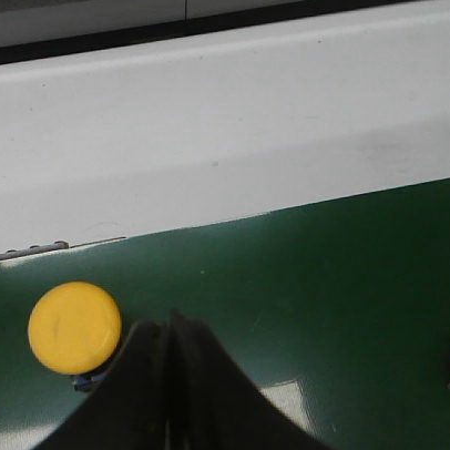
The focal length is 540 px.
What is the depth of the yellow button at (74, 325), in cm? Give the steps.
Real size: about 4.4 cm
Opposite edges: (59, 372), (89, 283)
Size in the image = sqrt((89 - 59)^2 + (372 - 283)^2) = 94 px
Distance from the camera = focal length * real size / size in the image = 540 * 4.4 / 94 = 25.3 cm
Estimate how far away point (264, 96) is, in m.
0.424
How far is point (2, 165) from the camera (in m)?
0.410
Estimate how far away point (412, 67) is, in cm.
42.7
